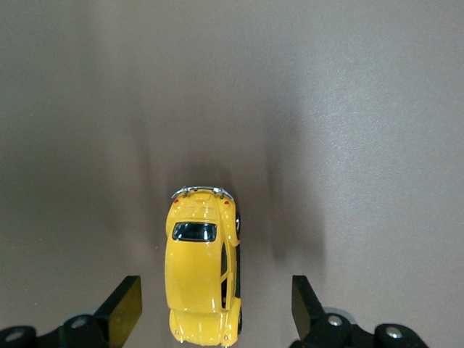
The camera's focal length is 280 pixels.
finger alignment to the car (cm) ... 0.8 left, then 1.5 up
